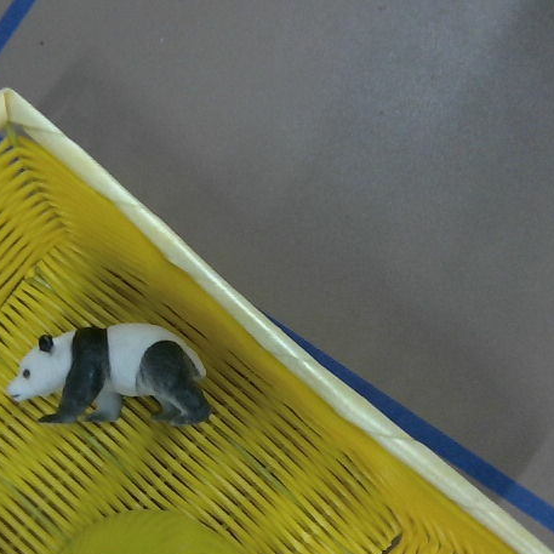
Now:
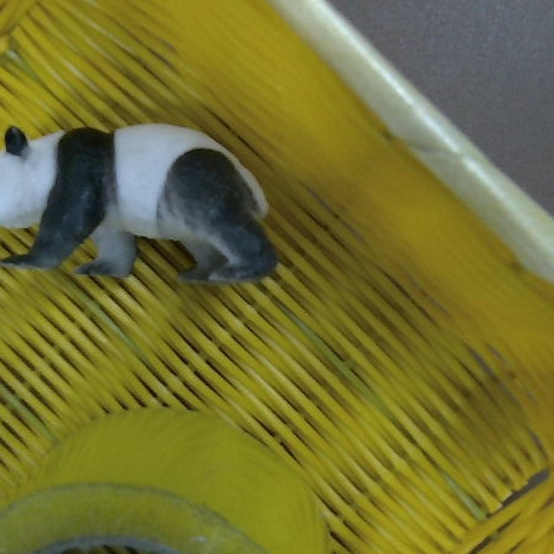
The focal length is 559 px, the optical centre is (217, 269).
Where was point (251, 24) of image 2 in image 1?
[186, 283]
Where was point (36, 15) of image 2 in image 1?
[53, 253]
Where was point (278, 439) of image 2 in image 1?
[224, 526]
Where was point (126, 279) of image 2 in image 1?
[116, 421]
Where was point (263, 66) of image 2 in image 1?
[195, 299]
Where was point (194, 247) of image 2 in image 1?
[160, 400]
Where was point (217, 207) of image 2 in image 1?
[172, 380]
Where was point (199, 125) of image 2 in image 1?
[160, 316]
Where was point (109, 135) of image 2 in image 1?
[104, 331]
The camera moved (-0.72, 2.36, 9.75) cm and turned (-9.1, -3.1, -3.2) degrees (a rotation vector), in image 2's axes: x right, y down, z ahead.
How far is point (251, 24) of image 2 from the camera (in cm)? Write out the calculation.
Same point in image 1: (186, 283)
Lens distortion: small
Corrected for the turn = (186, 283) rotated by (9.1, 3.1, 3.2) degrees = (218, 193)
Parallax in y = 193 - 24 = 169 px
Pixels from centre = 193 - 269 = -76 px
Depth = (focal length * move down - pixels from centre * move ahead) / parallax = (559 * 2.36 - (-76) * 9.75) / 169 = (1319.24 - (-741)) / 169 = 2060.24 / 169 = 12.2 cm
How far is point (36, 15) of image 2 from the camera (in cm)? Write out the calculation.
Same point in image 1: (53, 253)
Lens distortion: small
Corrected for the turn = (53, 253) rotated by (9.1, 3.1, 3.2) degrees = (86, 155)
Parallax in y = 155 - 15 = 140 px
Pixels from centre = 155 - 269 = -114 px
Depth = (focal length * move down - pixels from centre * move ahead) / parallax = (559 * 2.36 - (-114) * 9.75) / 140 = (1319.24 - (-1111.5)) / 140 = 2430.74 / 140 = 17.4 cm
